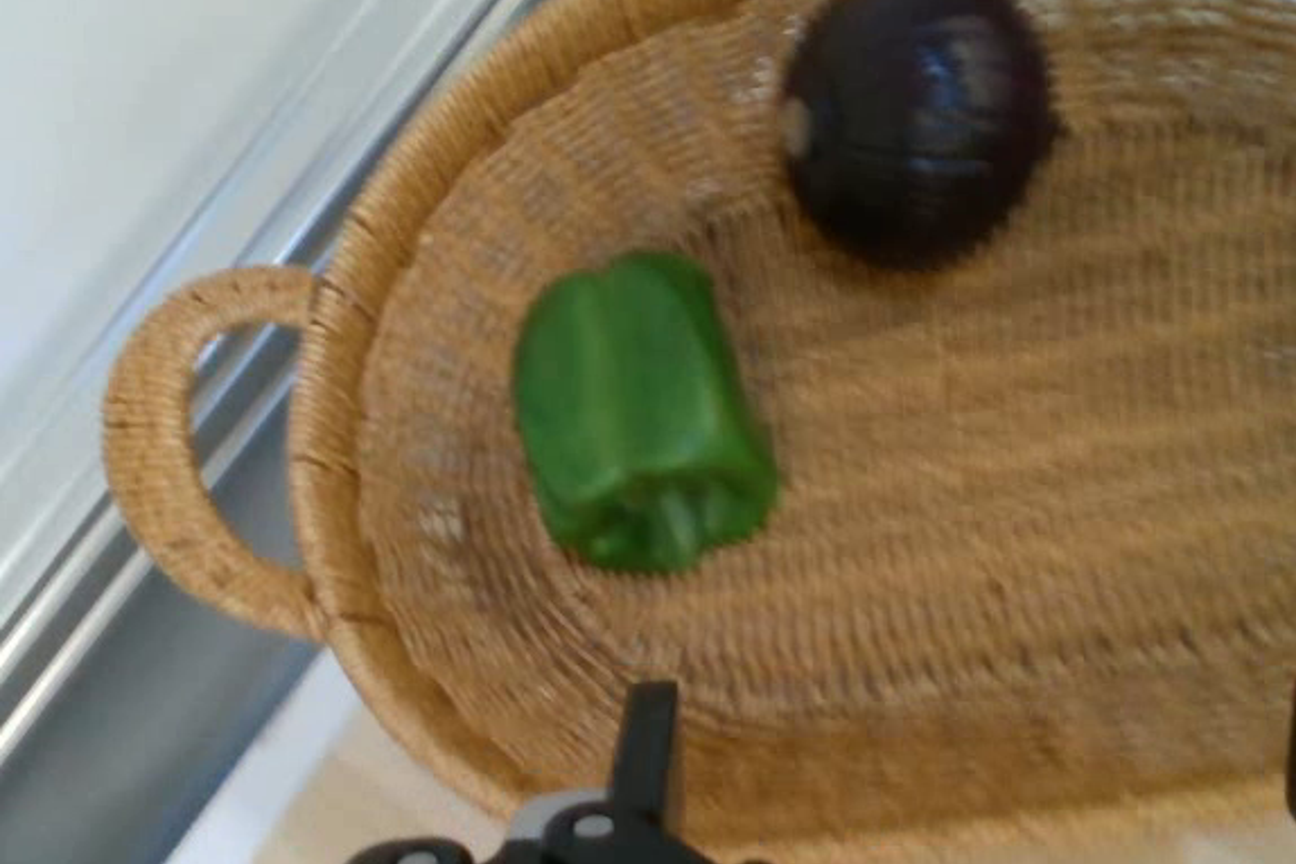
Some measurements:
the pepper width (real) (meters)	0.060
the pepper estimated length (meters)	0.089
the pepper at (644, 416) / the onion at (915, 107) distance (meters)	0.105
